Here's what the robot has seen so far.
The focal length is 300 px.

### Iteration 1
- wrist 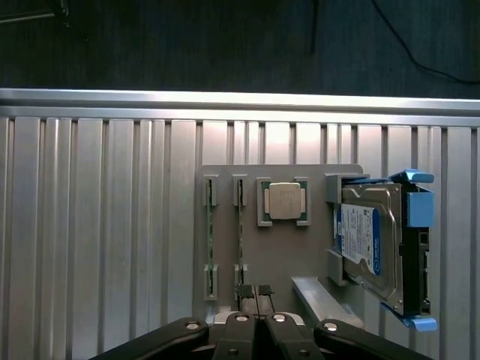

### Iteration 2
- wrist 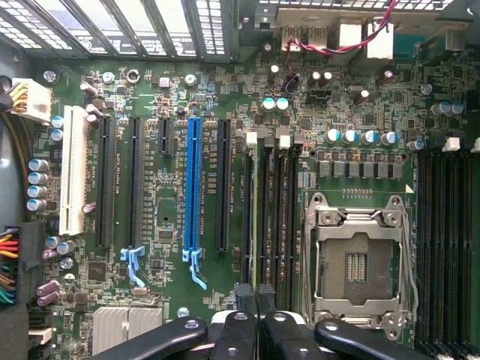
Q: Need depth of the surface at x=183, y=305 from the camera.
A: 20.8cm.
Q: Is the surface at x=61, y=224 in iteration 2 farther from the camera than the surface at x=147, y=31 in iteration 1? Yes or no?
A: No.
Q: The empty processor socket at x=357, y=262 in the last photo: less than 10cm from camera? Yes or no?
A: No.
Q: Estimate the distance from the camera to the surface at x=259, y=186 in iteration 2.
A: 20.9cm.
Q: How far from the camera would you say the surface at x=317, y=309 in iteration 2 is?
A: 20.5cm.
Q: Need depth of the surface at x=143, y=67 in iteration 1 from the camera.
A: 121.5cm.
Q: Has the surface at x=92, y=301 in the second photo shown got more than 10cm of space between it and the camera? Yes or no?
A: Yes.
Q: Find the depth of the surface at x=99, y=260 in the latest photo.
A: 20.8cm.
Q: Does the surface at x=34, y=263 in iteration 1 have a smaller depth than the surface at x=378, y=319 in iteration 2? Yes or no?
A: No.
